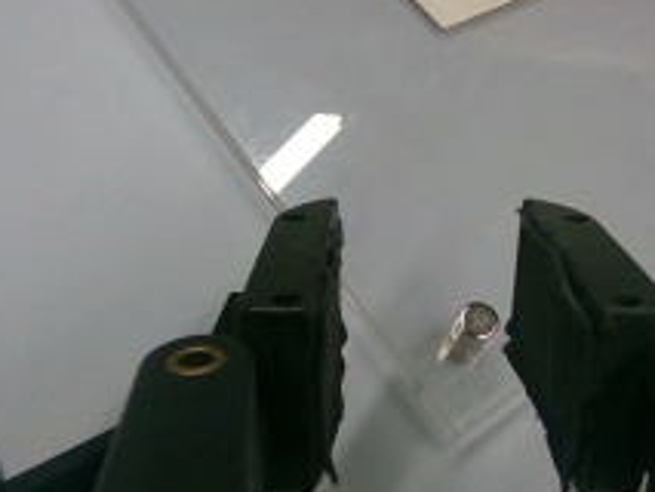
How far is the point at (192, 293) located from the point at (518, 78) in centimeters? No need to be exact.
roughly 10 cm

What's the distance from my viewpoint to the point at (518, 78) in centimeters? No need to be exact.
Depth: 18 cm.

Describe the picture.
A black two-fingered gripper is over a pale grey surface with a clear sheet on it, a small shiny cylinder between the fingers and the corner of a cream-coloured item at the top.

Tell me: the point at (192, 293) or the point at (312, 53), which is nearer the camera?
It looks like the point at (192, 293) is nearer.

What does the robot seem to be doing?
It seems to be moving its open gripper toward a small object to pick it up.

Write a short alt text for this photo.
Two black gripper fingers open around a small shiny cylinder on a clear sheet.

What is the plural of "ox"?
Oxen

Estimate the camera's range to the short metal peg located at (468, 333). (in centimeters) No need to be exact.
Roughly 13 cm.

